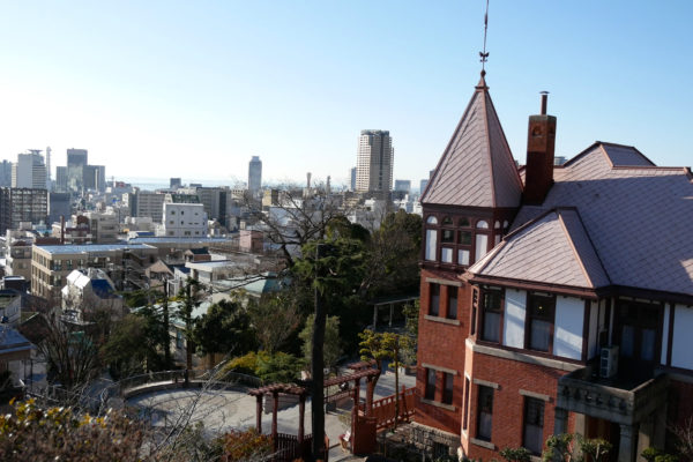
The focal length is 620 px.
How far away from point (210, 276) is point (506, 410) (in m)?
45.1

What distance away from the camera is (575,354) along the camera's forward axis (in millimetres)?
17562

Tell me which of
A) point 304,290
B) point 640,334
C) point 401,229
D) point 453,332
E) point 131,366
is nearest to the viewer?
point 640,334

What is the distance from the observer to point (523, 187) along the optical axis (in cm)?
2238

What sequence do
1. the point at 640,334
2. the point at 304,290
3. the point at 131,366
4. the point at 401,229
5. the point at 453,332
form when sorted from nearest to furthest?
the point at 640,334, the point at 453,332, the point at 131,366, the point at 304,290, the point at 401,229

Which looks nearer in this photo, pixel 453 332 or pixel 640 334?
pixel 640 334

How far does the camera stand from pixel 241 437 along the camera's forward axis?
20516 mm

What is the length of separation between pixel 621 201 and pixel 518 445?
8438mm

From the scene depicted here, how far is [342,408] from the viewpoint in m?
28.4

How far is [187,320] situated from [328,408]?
1081 cm

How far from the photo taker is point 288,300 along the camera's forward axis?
38688mm

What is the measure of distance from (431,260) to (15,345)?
21.8 m

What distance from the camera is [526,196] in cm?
2216

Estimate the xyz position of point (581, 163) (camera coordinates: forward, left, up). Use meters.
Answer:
(22.44, -8.53, 2.45)

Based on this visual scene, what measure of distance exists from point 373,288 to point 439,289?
20.9 metres

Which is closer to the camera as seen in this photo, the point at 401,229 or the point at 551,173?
the point at 551,173

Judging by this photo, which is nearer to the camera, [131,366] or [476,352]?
[476,352]

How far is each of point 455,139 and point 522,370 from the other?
8643 millimetres

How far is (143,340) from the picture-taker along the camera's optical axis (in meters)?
35.7

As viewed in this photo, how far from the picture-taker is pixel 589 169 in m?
22.0

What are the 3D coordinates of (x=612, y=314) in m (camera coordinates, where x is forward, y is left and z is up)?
(18.38, -7.91, -2.49)

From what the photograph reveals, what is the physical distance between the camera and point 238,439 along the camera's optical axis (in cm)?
2025

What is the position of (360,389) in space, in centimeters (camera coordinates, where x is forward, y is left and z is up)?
(3112, -73, -799)
